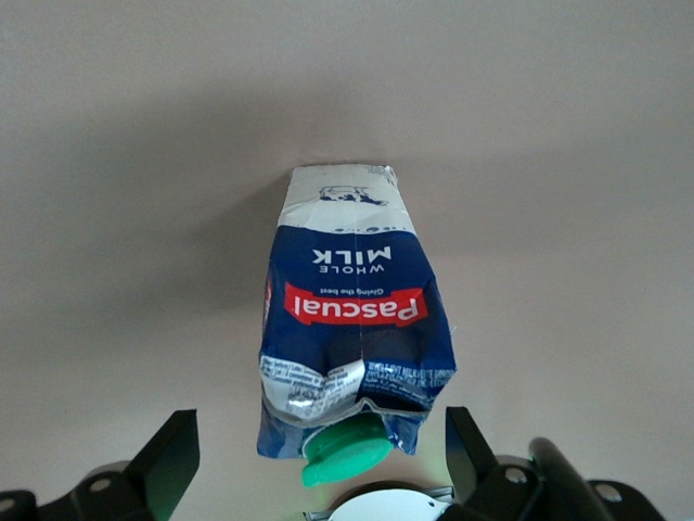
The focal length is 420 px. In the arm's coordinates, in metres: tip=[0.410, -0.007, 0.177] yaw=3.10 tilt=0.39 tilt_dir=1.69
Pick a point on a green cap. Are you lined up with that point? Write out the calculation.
Green cap: at (352, 445)
Where the gripper would land: (322, 415)
Error right in the picture ~ 0.010 m
Error up in the picture ~ 0.006 m (measured in the arm's xy plane; from this camera angle, the point appears below the landing spot)
Picture right, in the arm's axes = (cos(yaw), sin(yaw)) = (cos(3.10), sin(3.10)) = (-0.999, 0.042)
Picture up, in the arm's axes = (-sin(yaw), cos(yaw)) = (-0.042, -0.999)
Move = error right * picture right + error up * picture up = 0.010 * (-0.999, 0.042) + 0.006 * (-0.042, -0.999) = (-0.010, -0.006) m
Goal = tip + move = (0.410, -0.007) + (-0.010, -0.006) = (0.400, -0.013) m
Distance to move = sqrt((-0.010)**2 + (-0.006)**2) = 0.012 m
Lined up (within 0.02 m)? 0.012 < 0.02, so yes
